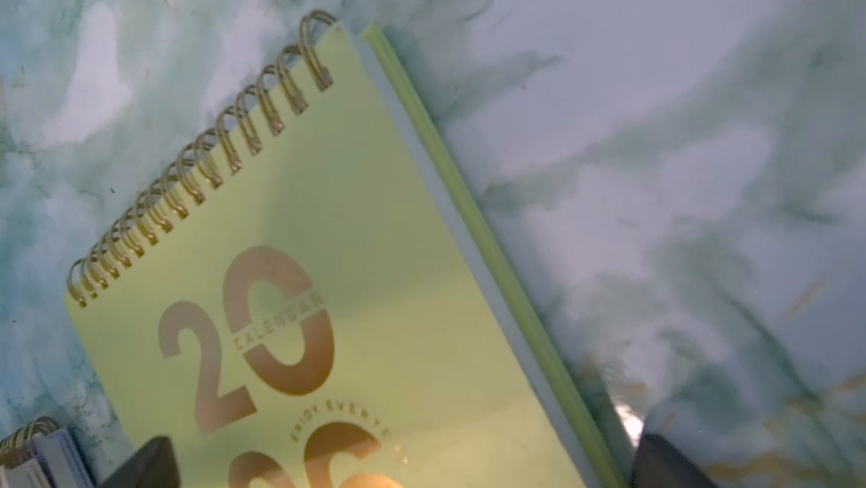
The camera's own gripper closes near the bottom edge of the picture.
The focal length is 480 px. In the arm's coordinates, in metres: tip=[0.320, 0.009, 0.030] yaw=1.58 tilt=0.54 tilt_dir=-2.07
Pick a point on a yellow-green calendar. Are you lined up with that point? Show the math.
Yellow-green calendar: pixel (310, 328)
Where the gripper would land: (429, 413)
Error right in the picture: about -0.034 m
Error up in the picture: about 0.011 m
Picture right, in the arm's axes = (cos(yaw), sin(yaw)) = (cos(1.58), sin(1.58)) = (-0.009, 1.000)
Picture up, in the arm's axes = (-sin(yaw), cos(yaw)) = (-1.000, -0.009)
Move = error right * picture right + error up * picture up = -0.034 * (-0.009, 1.000) + 0.011 * (-1.000, -0.009) = (-0.011, -0.034) m
New position = tip + move = (0.320, 0.009) + (-0.011, -0.034) = (0.309, -0.025) m
Length of the move = sqrt((-0.011)^2 + (-0.034)^2) = 0.036 m
Lined up (within 0.02 m)? 0.036 >= 0.02, so no
